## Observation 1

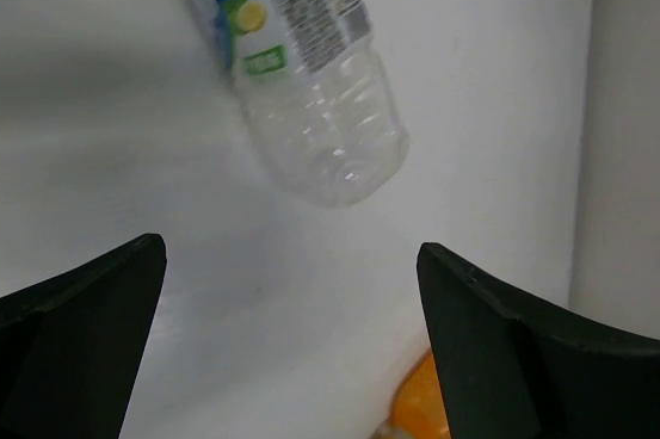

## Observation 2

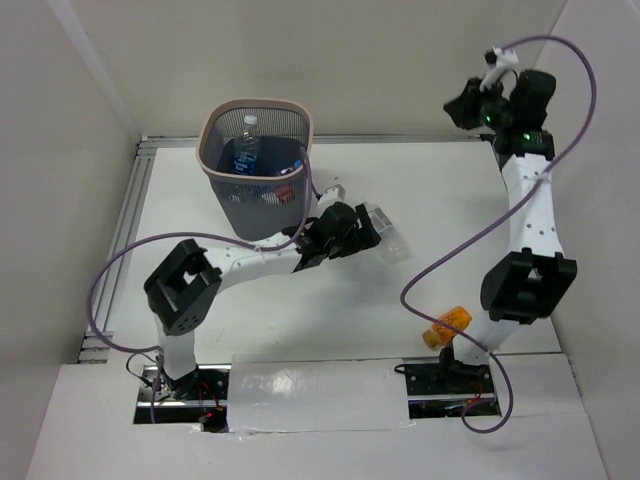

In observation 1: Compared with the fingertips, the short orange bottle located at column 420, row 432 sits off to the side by 3.5 inches right.
